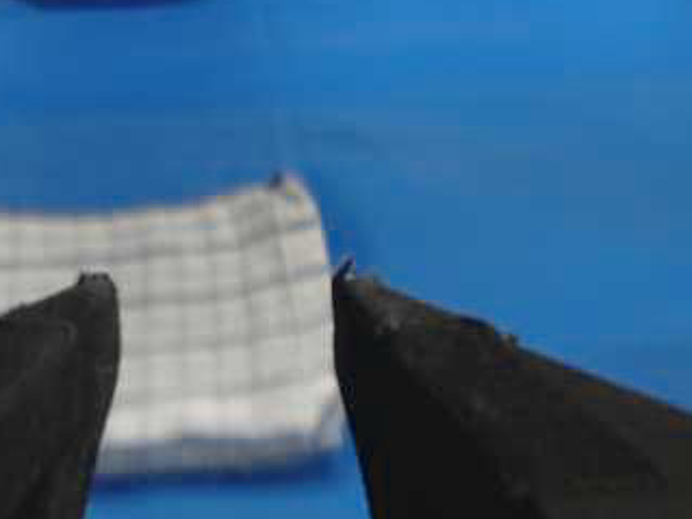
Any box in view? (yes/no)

No

From this vantage point, how far off is the towel located at 196,335? Use m. Answer in a sentence.

It's roughly 0.52 m from the lens.

I need to know if the spot at pixel 458,205 is closer than 0.24 m to the camera. (yes/no)

No

